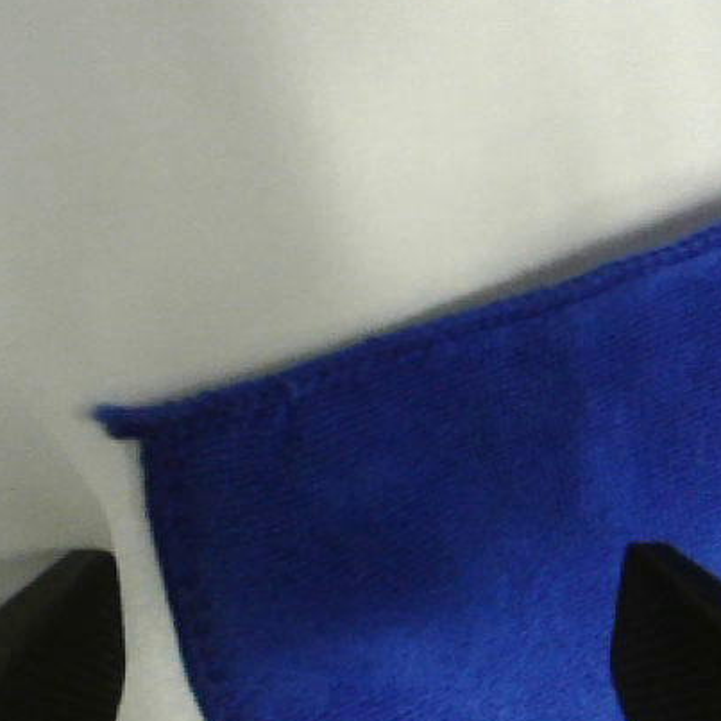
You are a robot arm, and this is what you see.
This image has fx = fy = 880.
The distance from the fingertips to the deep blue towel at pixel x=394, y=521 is 18mm.
